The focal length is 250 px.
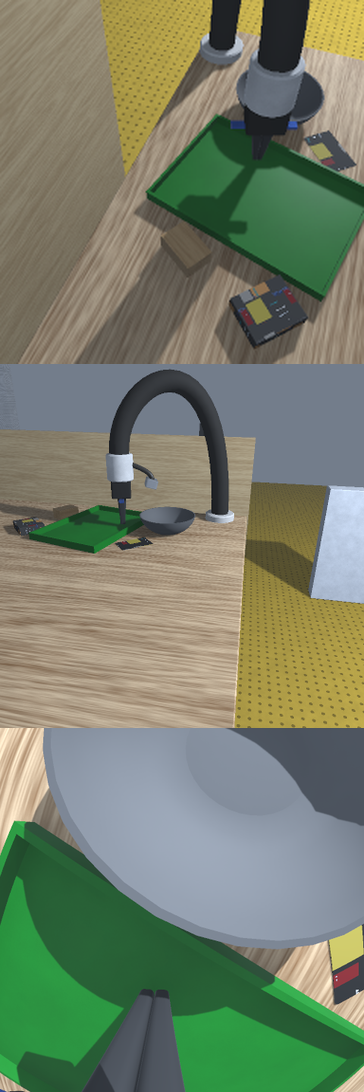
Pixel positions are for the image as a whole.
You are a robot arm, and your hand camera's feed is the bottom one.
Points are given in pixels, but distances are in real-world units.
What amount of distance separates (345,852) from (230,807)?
5.8 cm

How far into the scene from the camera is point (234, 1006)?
135mm

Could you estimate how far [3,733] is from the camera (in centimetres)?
9.3

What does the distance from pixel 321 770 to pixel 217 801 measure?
6.0cm

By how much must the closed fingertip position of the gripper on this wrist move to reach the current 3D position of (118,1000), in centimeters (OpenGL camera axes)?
(-2.3, -0.6, -1.0)

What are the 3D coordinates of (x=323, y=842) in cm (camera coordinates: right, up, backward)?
(6.7, 3.2, -10.0)

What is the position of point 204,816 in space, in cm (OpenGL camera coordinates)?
(1.0, 4.2, -10.5)

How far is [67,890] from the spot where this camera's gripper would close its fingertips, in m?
0.07

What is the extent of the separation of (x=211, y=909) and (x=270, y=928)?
0.070 ft

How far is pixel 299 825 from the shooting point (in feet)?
0.35

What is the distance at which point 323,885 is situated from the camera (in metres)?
0.09

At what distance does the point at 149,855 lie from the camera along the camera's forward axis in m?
0.09

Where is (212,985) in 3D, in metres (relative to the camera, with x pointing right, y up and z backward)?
(0.017, -0.042, -0.131)

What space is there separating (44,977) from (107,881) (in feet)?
0.27

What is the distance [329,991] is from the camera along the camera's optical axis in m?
0.14

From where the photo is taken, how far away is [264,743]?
9.6cm

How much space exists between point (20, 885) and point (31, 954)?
0.136ft

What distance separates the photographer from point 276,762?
0.10 m

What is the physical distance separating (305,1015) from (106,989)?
0.421 feet

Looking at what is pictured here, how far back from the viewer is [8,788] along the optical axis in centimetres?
10.3
